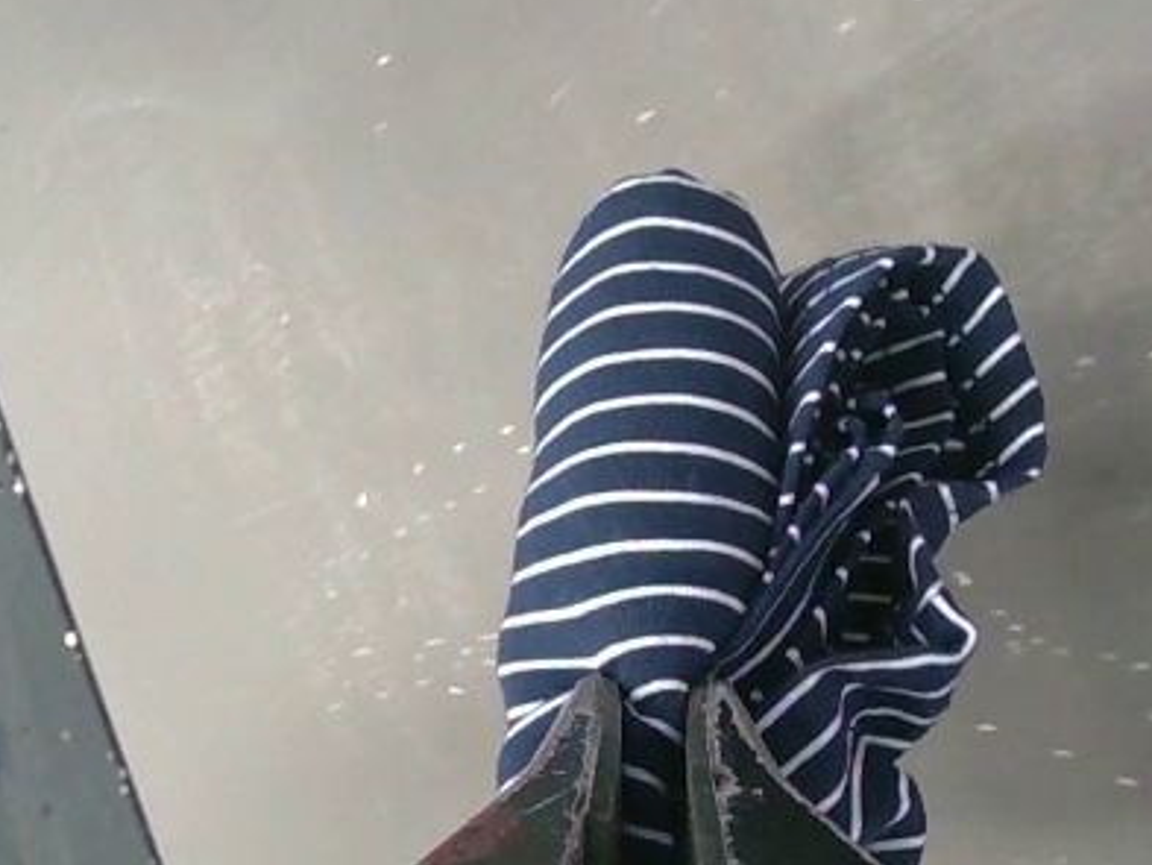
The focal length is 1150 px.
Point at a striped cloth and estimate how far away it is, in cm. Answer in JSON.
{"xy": [766, 444], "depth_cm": 15.0}
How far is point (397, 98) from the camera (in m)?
0.285
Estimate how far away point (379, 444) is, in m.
0.301
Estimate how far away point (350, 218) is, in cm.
29.7
